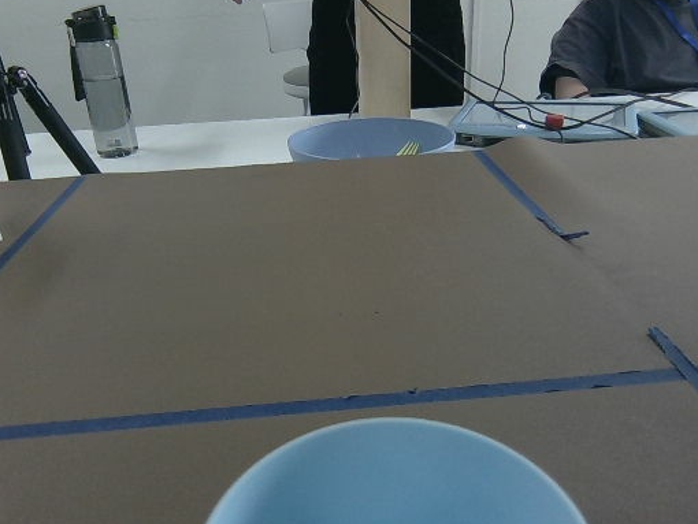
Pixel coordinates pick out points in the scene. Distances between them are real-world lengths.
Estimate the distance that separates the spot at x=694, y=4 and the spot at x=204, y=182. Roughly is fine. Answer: 146 cm.
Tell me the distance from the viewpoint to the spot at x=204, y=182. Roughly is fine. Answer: 61 cm.
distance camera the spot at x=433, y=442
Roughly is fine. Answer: 17 cm.
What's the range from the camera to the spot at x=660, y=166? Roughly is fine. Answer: 60 cm.
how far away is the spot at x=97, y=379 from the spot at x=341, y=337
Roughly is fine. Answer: 13 cm.
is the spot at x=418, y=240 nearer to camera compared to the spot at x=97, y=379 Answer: No.
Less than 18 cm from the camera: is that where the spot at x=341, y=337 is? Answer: No.
